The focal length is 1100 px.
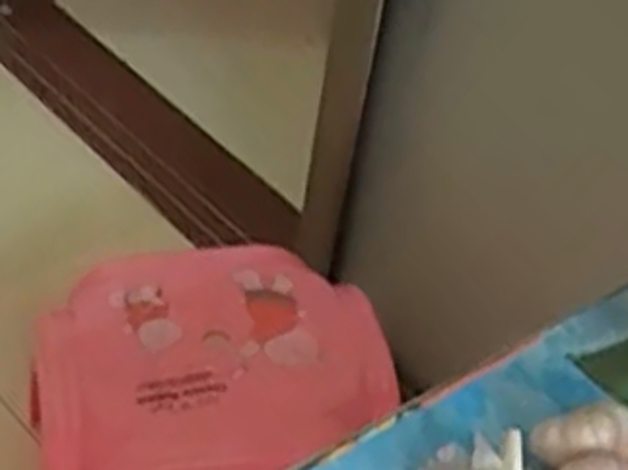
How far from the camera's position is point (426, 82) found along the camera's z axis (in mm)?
1091

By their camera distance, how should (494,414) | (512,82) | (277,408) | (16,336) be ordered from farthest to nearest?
(16,336) → (512,82) → (277,408) → (494,414)

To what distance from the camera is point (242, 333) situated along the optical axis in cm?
104.1

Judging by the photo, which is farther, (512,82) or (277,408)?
(512,82)

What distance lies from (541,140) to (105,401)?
50.3cm

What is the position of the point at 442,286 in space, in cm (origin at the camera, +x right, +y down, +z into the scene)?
(13.4, 5.5, 116.6)

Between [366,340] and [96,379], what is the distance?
259 millimetres

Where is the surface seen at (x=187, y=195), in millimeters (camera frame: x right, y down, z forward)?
(-190, -59, 1647)

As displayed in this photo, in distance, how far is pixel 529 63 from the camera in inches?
43.09

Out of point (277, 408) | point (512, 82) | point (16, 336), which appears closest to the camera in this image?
point (277, 408)

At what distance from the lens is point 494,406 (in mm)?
657

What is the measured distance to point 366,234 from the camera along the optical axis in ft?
3.787

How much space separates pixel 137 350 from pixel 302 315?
17.4 cm

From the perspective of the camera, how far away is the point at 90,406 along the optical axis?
964 mm

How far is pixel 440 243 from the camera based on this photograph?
115.5 centimetres

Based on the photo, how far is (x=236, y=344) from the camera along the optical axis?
102.6cm

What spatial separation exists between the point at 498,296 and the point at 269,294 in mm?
252

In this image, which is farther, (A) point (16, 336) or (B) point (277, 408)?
(A) point (16, 336)

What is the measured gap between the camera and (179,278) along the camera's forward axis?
1.075m

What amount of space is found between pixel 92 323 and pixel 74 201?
0.520 m

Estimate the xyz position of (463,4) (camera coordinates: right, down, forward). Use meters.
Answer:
(0.139, -0.214, 1.063)

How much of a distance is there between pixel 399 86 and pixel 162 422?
1.328 ft
